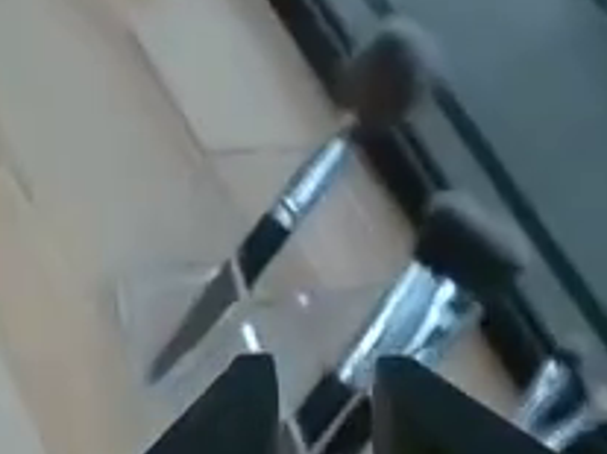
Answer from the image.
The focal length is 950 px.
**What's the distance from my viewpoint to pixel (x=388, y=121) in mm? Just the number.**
323

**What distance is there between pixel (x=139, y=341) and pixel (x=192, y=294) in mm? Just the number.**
34

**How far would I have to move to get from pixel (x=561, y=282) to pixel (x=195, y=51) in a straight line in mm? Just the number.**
1715

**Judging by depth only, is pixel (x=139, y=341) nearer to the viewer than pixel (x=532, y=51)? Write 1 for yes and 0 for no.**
1

